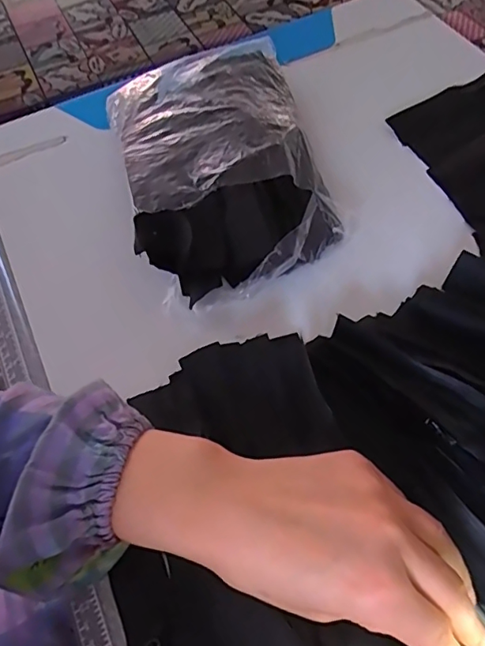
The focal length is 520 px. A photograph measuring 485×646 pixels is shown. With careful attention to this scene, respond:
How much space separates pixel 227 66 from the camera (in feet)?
1.568

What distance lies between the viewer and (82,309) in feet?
1.955

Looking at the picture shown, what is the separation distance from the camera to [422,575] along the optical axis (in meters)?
0.234

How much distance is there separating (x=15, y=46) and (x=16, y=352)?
0.417m

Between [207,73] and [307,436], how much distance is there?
1.146 ft

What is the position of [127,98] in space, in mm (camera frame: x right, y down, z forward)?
(-107, -209, 481)

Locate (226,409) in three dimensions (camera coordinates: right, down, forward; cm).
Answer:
(-1.0, 5.3, 31.6)

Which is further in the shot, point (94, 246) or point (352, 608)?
point (94, 246)

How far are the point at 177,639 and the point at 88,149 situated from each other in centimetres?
42.5

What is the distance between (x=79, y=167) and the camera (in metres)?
0.513

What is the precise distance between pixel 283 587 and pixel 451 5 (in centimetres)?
64.5

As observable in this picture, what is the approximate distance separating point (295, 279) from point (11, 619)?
1.168 ft

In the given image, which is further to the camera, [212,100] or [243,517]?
[212,100]

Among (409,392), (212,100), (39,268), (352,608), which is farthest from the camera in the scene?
(39,268)

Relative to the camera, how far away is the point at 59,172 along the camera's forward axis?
1.669 feet

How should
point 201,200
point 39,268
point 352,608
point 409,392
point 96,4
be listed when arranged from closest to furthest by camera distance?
point 352,608, point 409,392, point 201,200, point 39,268, point 96,4

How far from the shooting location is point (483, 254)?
0.390 metres

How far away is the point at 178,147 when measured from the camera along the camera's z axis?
414mm

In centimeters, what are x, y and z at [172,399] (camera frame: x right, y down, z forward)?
(-4.5, 4.9, 33.4)

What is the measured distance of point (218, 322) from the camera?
376 millimetres

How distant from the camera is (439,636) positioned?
234 mm

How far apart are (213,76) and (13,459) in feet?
1.216
